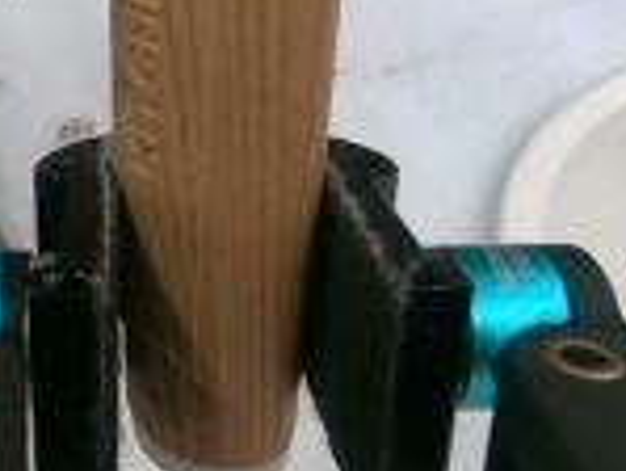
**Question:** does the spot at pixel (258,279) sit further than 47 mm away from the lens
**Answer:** Yep.

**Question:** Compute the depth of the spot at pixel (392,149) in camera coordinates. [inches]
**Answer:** 13.5 in.

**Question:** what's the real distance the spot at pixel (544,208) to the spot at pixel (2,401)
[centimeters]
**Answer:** 26.2 cm.

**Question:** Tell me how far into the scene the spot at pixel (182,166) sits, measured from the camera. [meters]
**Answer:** 0.086 m.

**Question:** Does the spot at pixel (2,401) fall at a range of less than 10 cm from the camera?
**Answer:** Yep.

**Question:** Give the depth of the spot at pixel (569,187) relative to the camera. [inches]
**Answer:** 12.3 in.

